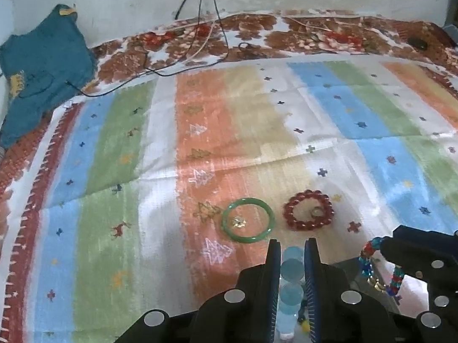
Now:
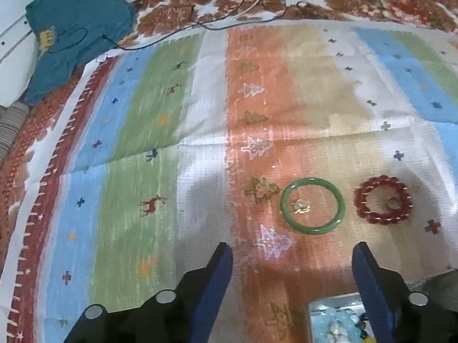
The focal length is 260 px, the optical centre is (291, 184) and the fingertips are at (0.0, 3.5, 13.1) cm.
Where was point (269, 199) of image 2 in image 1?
[212, 218]
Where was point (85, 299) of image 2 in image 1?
[69, 312]
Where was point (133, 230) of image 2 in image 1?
[105, 252]
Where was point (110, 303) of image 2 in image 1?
[92, 313]
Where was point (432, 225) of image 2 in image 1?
[353, 226]
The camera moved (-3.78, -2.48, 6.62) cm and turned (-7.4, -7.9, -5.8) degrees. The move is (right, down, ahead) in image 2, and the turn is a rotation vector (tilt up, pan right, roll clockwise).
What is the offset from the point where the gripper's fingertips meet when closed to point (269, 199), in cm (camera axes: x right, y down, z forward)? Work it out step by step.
Same point in image 1: (212, 218)
Lens distortion: small
Without the rotation = (212, 218) rotated by (7.4, 7.9, 5.8) degrees = (249, 178)
Parallax in y = 178 - 199 = -21 px
Pixels from centre = 178 - 184 = -6 px
Depth = (focal length × move down - pixels from centre × move ahead) / parallax = (260 × (-2.48) - (-6) × 6.62) / (-21) = (-644.8 - (-39.72)) / (-21) = -605.08 / (-21) = 28.8 cm
Right of the camera = (x - centre x) × depth / focal length = (269 - 291) × 28.8 / 260 = -2.4 cm
Down from the camera = (y - centre y) × depth / focal length = (199 - 184) × 28.8 / 260 = 1.7 cm
From the fingertips = (right, down, depth) - fingertips = (-2.4, 1.7, 28.8) - (0.0, 3.5, 13.1) = (-2.4, -1.8, 15.7) cm
If I closed now, would that point be between the fingertips? no
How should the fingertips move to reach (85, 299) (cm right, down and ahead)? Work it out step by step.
Same point in image 1: (69, 312)
Lens distortion: too large to triangulate
Estimated depth ≈ 20.7 cm
Right of the camera ≈ -24.0 cm
Down from the camera ≈ 13.3 cm
From the fingertips = (right, down, depth) - fingertips = (-24.0, 13.3, 20.7) - (0.0, 3.5, 13.1) = (-24.0, 9.8, 7.6) cm
If I closed now, would that point be between the fingertips? no
